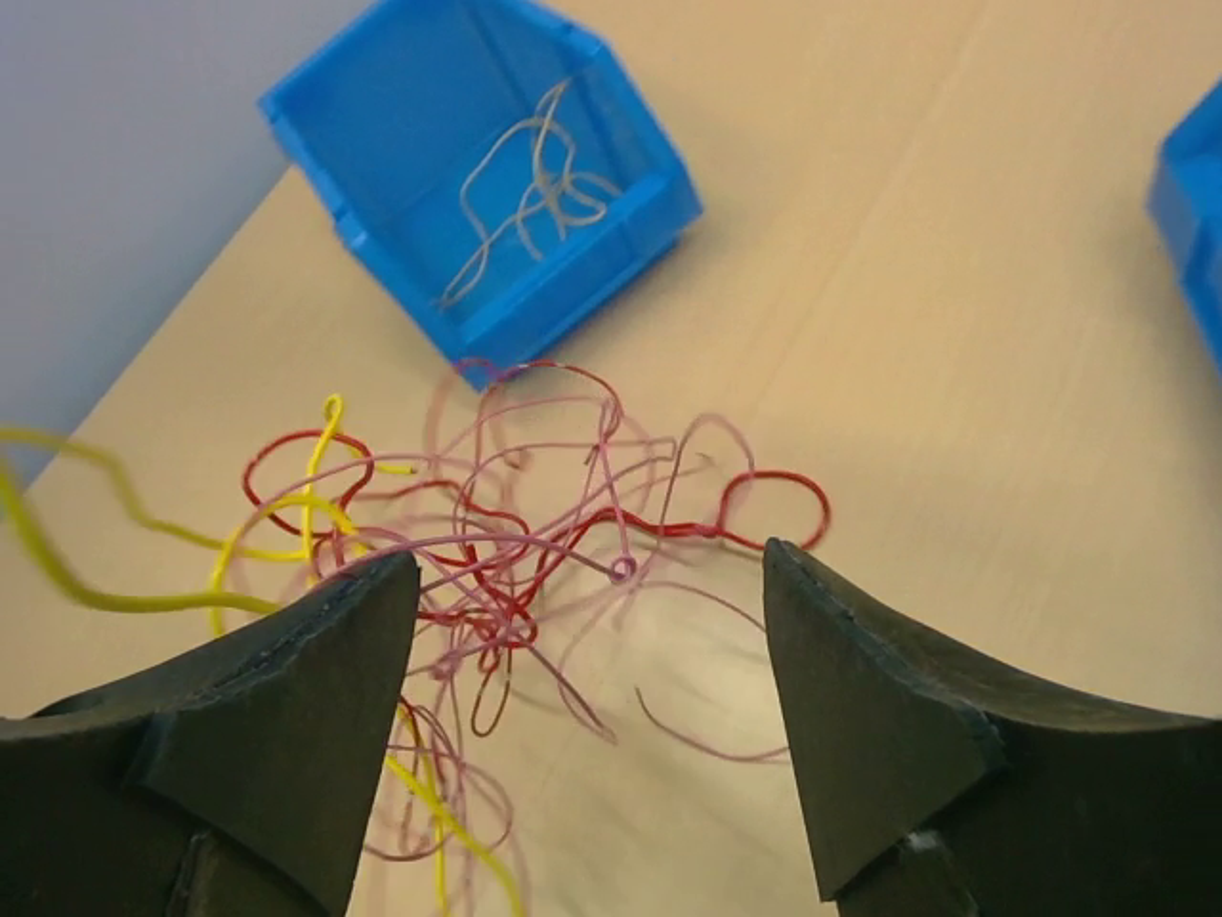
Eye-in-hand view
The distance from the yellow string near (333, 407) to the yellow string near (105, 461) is 0.208 m.
